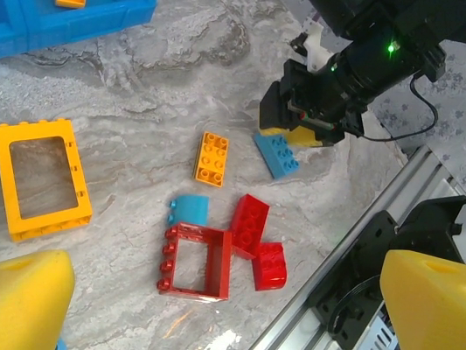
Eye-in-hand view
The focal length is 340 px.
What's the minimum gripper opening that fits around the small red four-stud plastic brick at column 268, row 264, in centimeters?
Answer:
3.6 centimeters.
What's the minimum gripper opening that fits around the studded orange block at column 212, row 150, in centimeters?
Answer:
3.1 centimeters.
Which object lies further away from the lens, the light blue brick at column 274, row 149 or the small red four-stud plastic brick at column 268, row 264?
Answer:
The light blue brick.
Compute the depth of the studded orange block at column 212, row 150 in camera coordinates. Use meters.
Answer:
0.398 meters.
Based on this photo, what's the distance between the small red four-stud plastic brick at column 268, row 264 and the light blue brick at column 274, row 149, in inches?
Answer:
5.6 inches.
